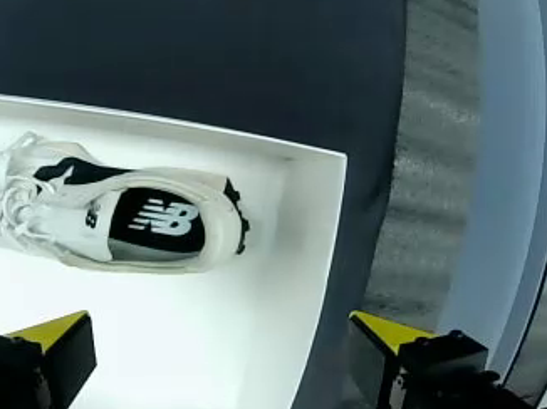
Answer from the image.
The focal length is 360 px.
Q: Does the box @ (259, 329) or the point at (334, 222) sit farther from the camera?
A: The box @ (259, 329)
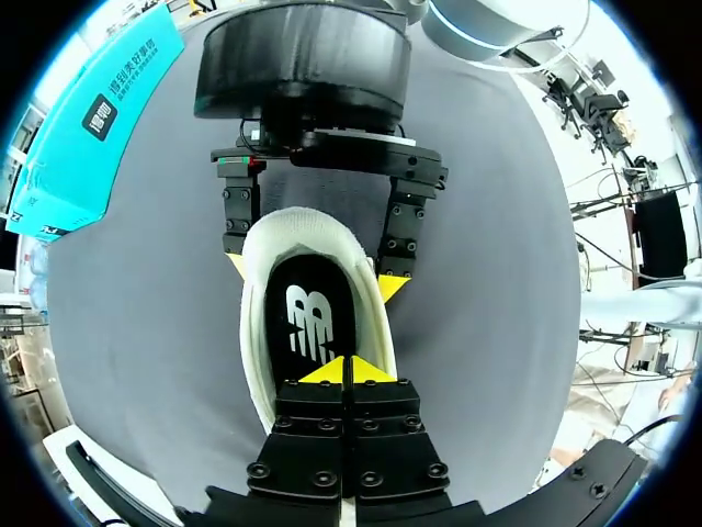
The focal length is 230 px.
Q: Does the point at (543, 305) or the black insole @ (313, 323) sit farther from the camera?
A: The point at (543, 305)
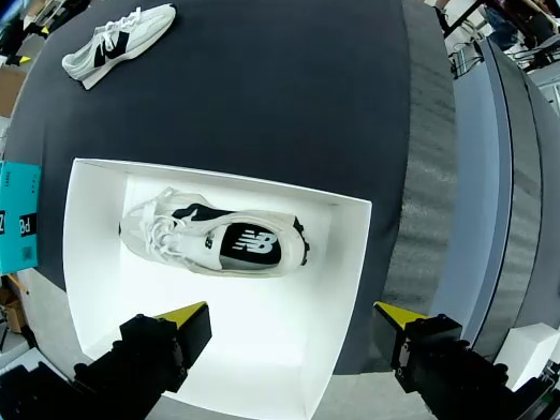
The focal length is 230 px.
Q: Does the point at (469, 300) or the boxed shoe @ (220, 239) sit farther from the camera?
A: The point at (469, 300)
